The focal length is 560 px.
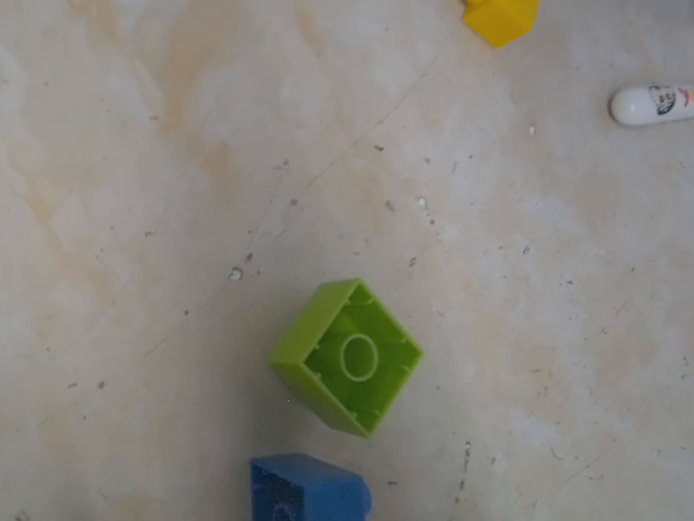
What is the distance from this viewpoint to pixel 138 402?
0.484ft

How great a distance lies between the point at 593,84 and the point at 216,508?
0.741ft

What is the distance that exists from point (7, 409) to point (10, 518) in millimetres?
27

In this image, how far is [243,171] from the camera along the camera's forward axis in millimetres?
175

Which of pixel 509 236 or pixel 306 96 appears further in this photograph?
pixel 509 236

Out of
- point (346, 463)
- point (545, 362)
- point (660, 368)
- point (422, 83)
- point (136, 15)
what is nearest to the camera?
point (136, 15)

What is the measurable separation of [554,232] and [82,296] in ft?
0.623

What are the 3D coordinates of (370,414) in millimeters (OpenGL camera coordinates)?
(5, -42, -170)

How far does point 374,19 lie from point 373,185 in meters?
0.056

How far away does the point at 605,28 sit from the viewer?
0.939 ft

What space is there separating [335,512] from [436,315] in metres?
0.087

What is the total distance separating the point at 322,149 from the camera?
0.193m

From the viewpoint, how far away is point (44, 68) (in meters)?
0.140

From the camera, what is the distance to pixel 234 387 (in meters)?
0.166

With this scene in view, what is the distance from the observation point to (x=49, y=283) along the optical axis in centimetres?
13.5

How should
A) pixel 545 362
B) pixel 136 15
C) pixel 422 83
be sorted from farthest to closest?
pixel 545 362 → pixel 422 83 → pixel 136 15

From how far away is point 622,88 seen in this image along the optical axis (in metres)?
0.290

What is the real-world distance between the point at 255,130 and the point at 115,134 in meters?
0.046

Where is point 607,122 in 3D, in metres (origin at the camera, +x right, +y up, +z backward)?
(0.102, 0.053, -0.282)

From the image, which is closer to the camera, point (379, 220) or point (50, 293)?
point (50, 293)

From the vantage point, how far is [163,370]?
0.501 ft

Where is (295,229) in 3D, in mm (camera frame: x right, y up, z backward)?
(-18, 9, -184)

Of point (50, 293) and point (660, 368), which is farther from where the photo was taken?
point (660, 368)
